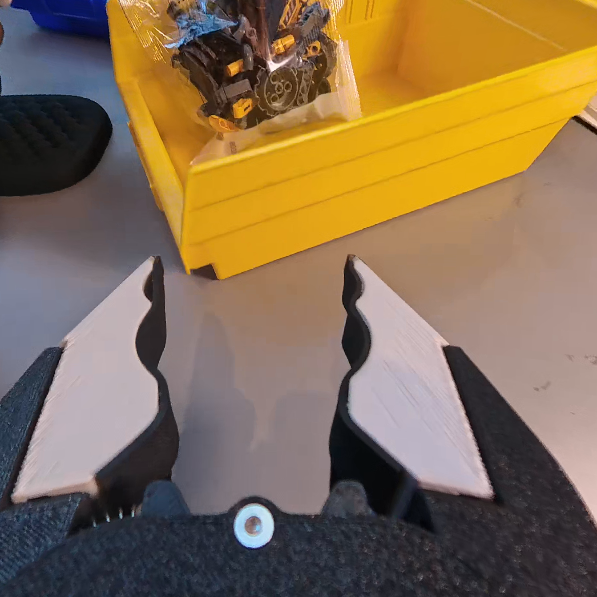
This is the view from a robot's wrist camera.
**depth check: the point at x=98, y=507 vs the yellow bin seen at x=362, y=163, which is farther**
yellow bin seen at x=362, y=163

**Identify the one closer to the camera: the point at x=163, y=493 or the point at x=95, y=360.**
point at x=163, y=493

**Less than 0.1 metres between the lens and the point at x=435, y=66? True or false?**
false

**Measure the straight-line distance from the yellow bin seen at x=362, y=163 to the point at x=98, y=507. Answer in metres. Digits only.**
0.192

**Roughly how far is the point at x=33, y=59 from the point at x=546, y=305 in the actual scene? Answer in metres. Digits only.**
0.581

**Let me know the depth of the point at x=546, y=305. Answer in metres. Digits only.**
0.246

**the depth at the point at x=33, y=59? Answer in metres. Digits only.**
0.395

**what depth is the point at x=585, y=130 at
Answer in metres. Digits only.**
0.347

